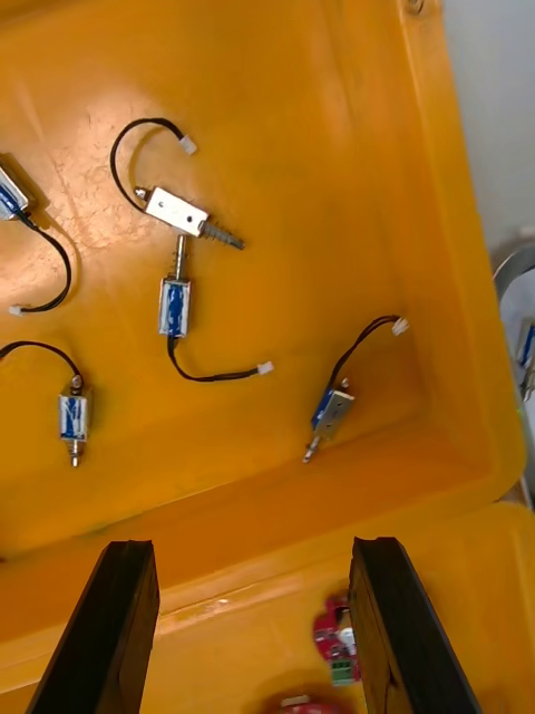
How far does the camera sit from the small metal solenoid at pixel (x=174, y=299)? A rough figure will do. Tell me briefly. Estimated at 23 centimeters.
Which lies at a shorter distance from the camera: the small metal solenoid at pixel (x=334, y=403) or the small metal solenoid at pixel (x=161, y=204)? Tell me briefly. Pretty sure it's the small metal solenoid at pixel (x=161, y=204).
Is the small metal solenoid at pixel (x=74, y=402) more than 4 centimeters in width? no
